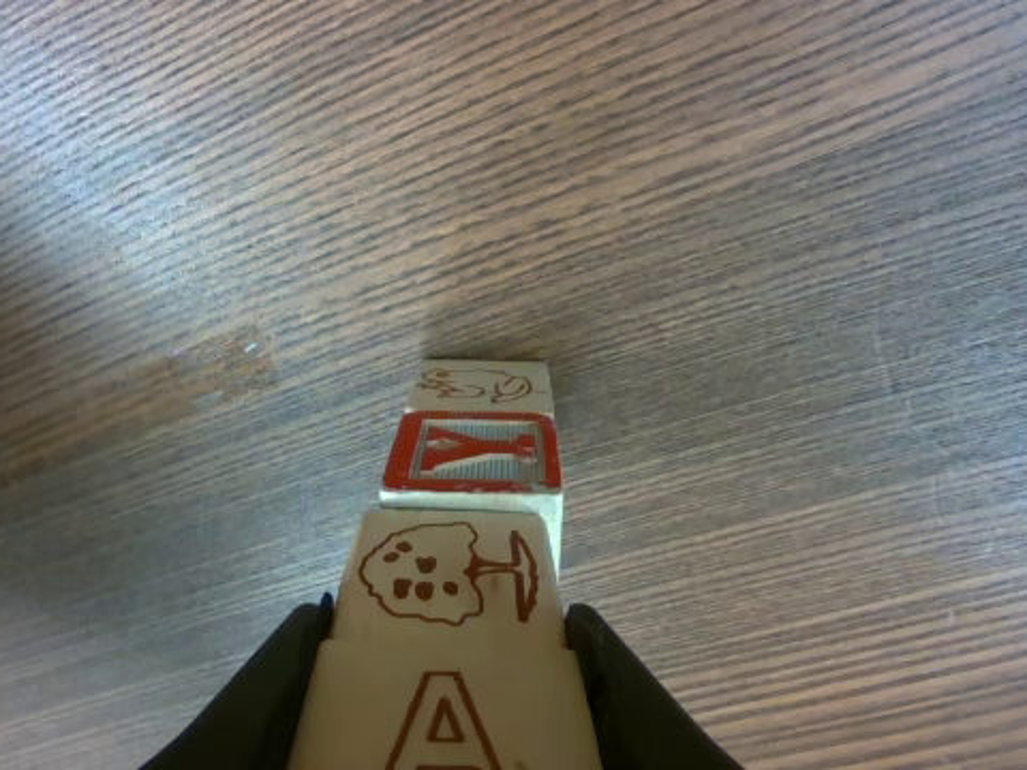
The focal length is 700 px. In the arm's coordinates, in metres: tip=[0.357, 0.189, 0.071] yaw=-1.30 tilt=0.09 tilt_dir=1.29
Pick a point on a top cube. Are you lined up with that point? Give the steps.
Top cube: at (461, 386)
Where the gripper would land: (473, 402)
Gap right in the picture ≈ -0.002 m
Gap up in the picture ≈ 0.011 m
Picture right, in the arm's axes = (cos(yaw), sin(yaw)) = (cos(-1.30), sin(-1.30)) = (0.267, -0.964)
Picture up, in the arm's axes = (-sin(yaw), cos(yaw)) = (0.964, 0.267)
Move = gap right × picture right + gap up × picture up = -0.002 × (0.267, -0.964) + 0.011 × (0.964, 0.267) = (0.010, 0.005) m
New position = tip + move = (0.357, 0.189) + (0.010, 0.005) = (0.367, 0.194) m
Distance to move = √(0.010² + 0.005²) = 0.011 m
Lined up (within 0.02 m)? 0.011 < 0.02, so yes
